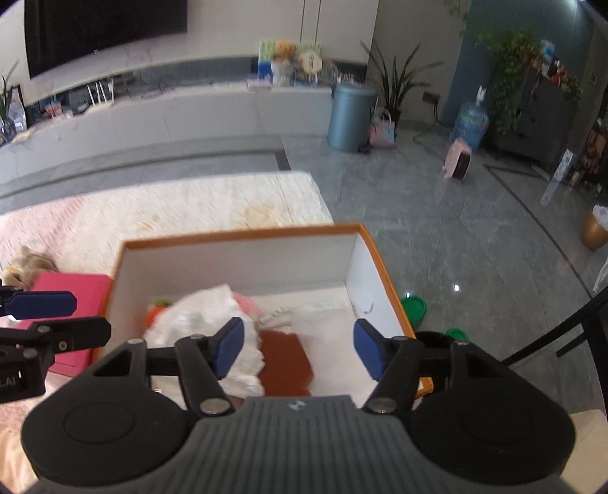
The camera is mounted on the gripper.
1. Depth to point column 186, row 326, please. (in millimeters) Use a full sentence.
The estimated depth of point column 186, row 326 from the camera is 235 mm.
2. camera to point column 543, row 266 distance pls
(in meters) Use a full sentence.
The range from the camera to point column 543, row 266 is 1.119 m.
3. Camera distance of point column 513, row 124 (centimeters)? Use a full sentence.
The depth of point column 513, row 124 is 167.6 cm.
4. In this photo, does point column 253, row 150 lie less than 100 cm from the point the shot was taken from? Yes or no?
no
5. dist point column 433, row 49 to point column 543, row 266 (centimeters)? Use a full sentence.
The estimated distance from point column 543, row 266 to point column 433, row 49 is 164.3 cm.
